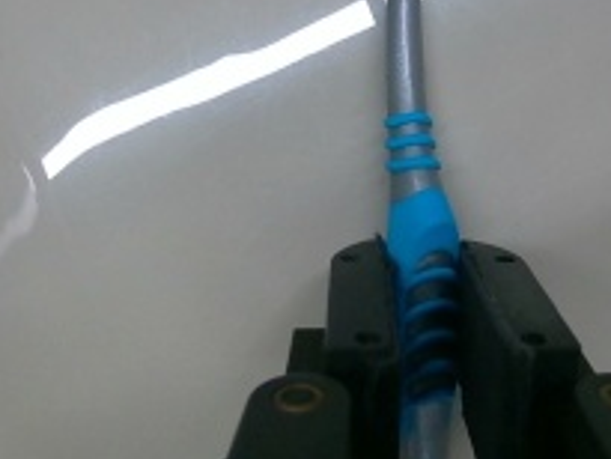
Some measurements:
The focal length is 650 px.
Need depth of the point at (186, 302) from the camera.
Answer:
approximately 0.119 metres
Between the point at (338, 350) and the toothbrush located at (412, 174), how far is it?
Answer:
approximately 0.030 metres
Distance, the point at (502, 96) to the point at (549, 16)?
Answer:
approximately 0.016 metres
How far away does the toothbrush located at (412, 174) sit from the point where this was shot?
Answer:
approximately 0.090 metres
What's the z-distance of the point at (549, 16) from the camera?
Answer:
approximately 0.107 metres
